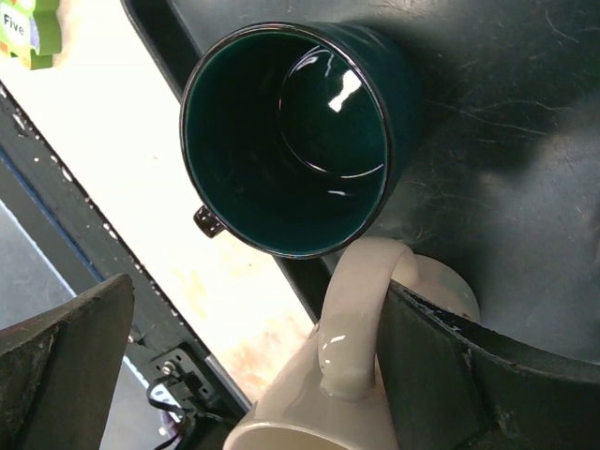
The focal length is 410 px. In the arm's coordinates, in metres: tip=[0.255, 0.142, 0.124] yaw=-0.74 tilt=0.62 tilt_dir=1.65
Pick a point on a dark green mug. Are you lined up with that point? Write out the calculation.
Dark green mug: at (298, 141)
Going straight down, the gripper lands at: (290, 241)
Error right in the picture ≈ -0.025 m
Error up in the picture ≈ 0.026 m
Picture right, in the arm's axes = (cos(yaw), sin(yaw)) = (cos(-0.74), sin(-0.74)) = (0.738, -0.674)
Picture up, in the arm's axes = (-sin(yaw), cos(yaw)) = (0.674, 0.738)
Move = error right · picture right + error up · picture up = -0.025 · (0.738, -0.674) + 0.026 · (0.674, 0.738) = (-0.001, 0.036) m
Target = tip + move = (0.255, 0.142) + (-0.001, 0.036) = (0.254, 0.178) m
Distance to move = √((-0.001)² + 0.036²) = 0.036 m
Lined up (within 0.02 m)? 0.036 ≥ 0.02, so no
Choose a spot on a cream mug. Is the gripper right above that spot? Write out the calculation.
Cream mug: at (350, 384)
Going straight down, the gripper lands at: (290, 241)
Error right in the picture ≈ 0.043 m
Error up in the picture ≈ -0.016 m
Picture right, in the arm's axes = (cos(yaw), sin(yaw)) = (cos(-0.74), sin(-0.74)) = (0.738, -0.674)
Picture up, in the arm's axes = (-sin(yaw), cos(yaw)) = (0.674, 0.738)
Move = error right · picture right + error up · picture up = 0.043 · (0.738, -0.674) + (-0.016) · (0.674, 0.738) = (0.021, -0.041) m
Target = tip + move = (0.255, 0.142) + (0.021, -0.041) = (0.276, 0.101) m
Distance to move = √(0.021² + (-0.041)²) = 0.046 m
Lined up (within 0.02 m)? 0.046 ≥ 0.02, so no
